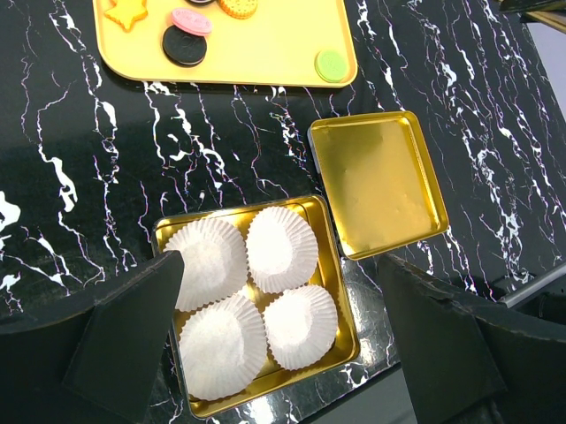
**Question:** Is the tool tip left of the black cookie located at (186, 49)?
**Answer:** No.

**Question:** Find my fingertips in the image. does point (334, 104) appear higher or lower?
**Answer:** Point (334, 104) is higher in the image.

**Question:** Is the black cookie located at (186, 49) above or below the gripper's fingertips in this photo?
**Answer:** The black cookie located at (186, 49) appears above the gripper's fingertips in the photo.

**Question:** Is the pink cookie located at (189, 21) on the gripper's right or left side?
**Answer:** For the pink cookie located at (189, 21), it's left.

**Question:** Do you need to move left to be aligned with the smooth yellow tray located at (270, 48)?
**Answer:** Yes.

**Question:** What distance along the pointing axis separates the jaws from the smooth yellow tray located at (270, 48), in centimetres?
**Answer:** Close to 34.8 cm.

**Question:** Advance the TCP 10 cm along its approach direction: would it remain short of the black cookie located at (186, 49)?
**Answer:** Yes.

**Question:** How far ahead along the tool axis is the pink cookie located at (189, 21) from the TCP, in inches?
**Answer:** Something like 12.4 in.

